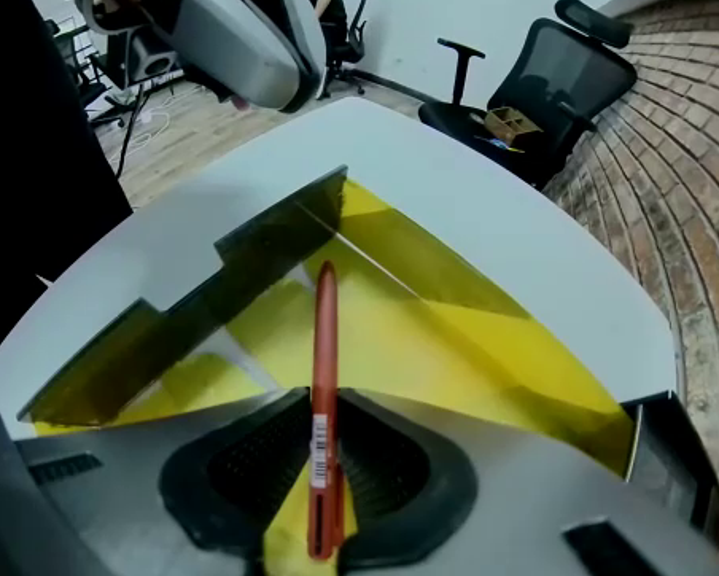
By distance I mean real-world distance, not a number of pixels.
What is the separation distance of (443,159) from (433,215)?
0.317 ft

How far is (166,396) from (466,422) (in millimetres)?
136

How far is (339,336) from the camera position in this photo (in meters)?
0.130

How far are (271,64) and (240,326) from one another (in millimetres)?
124

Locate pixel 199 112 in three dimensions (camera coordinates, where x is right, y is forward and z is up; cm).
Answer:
(-130.1, 142.1, 146.6)

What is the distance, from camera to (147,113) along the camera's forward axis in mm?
1363

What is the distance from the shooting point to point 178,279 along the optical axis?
0.126 metres

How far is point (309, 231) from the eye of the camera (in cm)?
13.0

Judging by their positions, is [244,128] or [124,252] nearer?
[124,252]

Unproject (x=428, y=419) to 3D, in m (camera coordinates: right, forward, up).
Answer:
(0.024, 0.077, -0.044)

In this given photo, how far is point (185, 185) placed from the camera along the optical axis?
160 millimetres

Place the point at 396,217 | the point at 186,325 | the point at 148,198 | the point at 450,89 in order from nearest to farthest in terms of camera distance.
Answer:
the point at 186,325, the point at 396,217, the point at 148,198, the point at 450,89

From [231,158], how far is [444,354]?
23.5 cm

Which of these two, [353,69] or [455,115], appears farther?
[353,69]

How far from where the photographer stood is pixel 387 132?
246 millimetres

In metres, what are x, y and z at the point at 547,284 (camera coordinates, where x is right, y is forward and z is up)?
(0.167, 0.188, 0.001)

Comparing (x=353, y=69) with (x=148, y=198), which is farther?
(x=353, y=69)

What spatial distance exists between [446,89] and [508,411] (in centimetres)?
264.8

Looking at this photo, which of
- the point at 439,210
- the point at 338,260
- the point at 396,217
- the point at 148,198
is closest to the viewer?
the point at 396,217

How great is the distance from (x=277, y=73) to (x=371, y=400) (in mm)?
137

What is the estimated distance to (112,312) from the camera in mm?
106

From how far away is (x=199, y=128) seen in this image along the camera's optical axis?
1323 millimetres

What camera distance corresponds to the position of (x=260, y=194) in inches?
6.65
